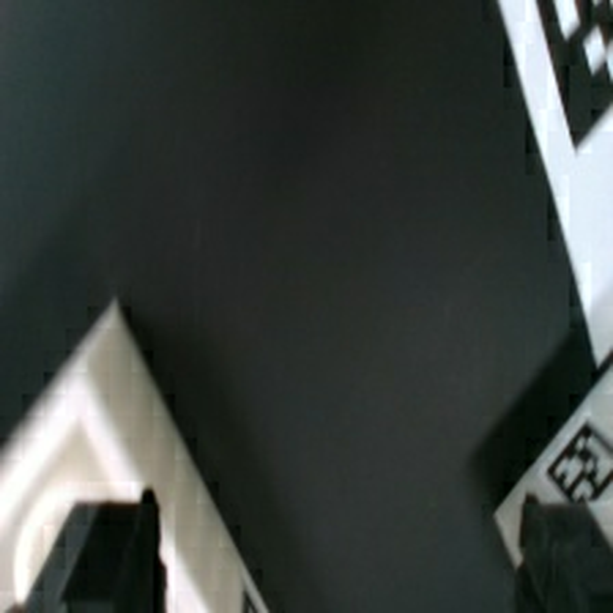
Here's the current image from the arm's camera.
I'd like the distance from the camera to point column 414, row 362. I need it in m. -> 0.162
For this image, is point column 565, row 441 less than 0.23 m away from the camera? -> Yes.
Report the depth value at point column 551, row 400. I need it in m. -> 0.172
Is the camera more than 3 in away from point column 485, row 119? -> Yes.
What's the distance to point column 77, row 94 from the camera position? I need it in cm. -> 13.4
